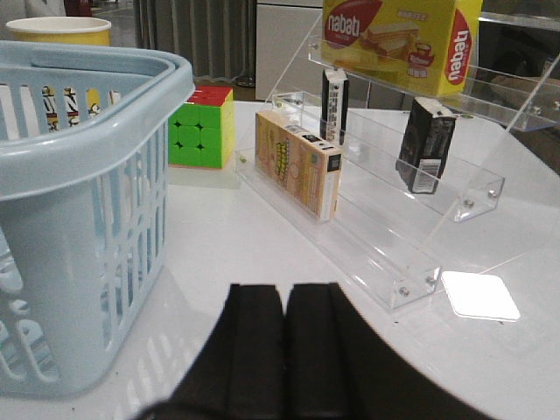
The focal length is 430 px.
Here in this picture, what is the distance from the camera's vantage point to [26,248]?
20.7cm

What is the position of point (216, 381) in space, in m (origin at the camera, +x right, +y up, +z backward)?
(-0.010, -0.031, -0.075)

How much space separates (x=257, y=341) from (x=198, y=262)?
13.31 inches

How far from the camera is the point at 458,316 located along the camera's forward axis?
0.37 metres

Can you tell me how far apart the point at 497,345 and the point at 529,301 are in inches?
2.96

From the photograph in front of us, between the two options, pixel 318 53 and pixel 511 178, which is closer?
pixel 318 53

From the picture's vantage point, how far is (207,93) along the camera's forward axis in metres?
0.60

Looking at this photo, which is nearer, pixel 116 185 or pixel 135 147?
pixel 135 147

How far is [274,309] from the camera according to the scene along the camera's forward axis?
0.10 metres

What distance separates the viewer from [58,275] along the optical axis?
0.739 feet

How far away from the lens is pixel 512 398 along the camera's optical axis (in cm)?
29.7

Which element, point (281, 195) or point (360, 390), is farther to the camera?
point (281, 195)

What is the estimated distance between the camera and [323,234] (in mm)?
466

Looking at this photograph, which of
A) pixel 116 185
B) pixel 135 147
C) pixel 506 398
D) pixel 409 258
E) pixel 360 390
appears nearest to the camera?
pixel 360 390

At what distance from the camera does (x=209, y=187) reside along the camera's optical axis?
552 mm

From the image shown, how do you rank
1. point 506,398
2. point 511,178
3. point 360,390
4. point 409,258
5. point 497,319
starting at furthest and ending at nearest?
point 511,178 → point 409,258 → point 497,319 → point 506,398 → point 360,390

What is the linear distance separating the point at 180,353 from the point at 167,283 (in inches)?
3.22

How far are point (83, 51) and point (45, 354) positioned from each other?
0.23 m

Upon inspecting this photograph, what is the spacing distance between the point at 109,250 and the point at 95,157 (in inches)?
3.32

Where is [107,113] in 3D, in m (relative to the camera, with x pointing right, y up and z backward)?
(-0.085, 0.043, -0.217)

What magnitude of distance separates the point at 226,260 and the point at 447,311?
205mm

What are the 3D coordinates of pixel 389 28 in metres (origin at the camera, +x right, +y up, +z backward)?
(0.116, 0.177, -0.448)

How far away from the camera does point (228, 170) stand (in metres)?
0.60
